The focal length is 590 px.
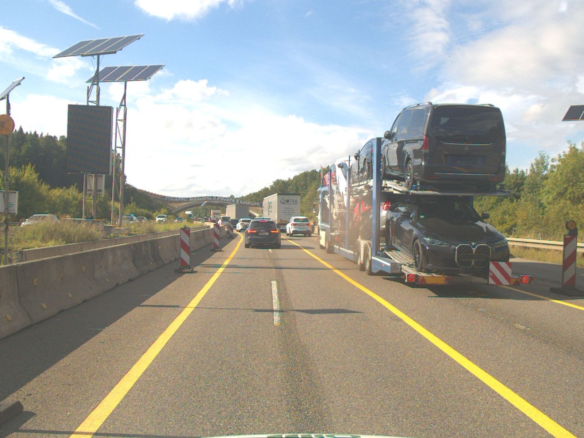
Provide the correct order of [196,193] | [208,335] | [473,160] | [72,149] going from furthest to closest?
[72,149], [196,193], [473,160], [208,335]

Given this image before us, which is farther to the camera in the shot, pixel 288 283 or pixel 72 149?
pixel 72 149

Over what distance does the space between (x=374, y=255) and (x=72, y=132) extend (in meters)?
10.2

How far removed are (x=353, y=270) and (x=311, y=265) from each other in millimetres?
2043

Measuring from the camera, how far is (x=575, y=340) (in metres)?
7.59

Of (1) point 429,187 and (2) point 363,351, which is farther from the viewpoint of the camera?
(1) point 429,187

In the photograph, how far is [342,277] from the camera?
15482 mm

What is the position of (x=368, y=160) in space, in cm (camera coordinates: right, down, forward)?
(240, -175, 1857)

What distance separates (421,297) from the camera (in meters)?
11.5

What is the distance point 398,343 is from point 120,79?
60.6 feet

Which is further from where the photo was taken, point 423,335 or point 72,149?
point 72,149

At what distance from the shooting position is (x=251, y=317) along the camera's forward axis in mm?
9035

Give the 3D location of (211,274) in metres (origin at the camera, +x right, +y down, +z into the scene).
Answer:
(-2.15, 1.41, 15.83)

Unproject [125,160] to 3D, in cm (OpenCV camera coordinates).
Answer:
(-645, -218, 2269)

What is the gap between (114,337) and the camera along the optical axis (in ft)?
24.7

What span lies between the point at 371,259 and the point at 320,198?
14.8 m

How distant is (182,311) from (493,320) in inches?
192

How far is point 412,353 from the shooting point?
22.6ft

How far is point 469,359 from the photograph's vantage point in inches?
254

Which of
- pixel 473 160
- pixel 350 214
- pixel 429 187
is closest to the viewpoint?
pixel 473 160

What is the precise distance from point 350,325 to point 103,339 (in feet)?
11.3

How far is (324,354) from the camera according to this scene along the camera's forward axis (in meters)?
6.64

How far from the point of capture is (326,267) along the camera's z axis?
18.4 meters
